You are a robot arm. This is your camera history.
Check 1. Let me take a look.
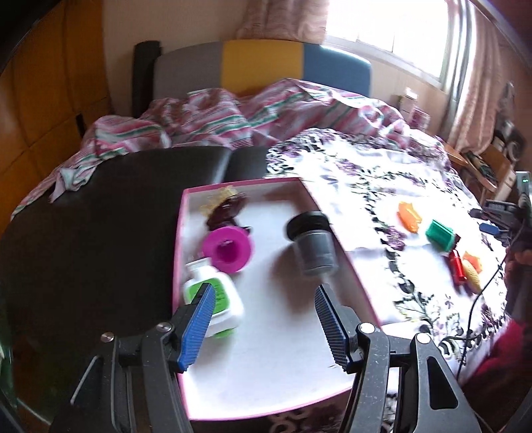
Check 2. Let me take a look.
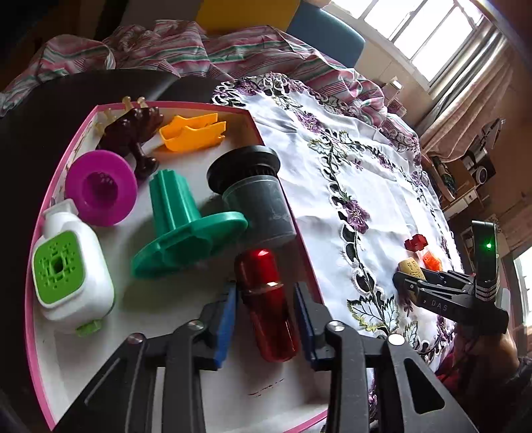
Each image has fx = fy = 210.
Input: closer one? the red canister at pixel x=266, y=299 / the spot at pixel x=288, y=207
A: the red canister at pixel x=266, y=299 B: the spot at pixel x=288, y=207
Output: A
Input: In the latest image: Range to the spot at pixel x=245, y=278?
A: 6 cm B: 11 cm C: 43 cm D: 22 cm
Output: B
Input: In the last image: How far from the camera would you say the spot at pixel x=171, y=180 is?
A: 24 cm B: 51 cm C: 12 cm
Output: C
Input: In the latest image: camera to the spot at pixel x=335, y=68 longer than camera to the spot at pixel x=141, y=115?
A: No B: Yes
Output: B
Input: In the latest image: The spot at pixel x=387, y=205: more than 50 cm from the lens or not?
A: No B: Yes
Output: A
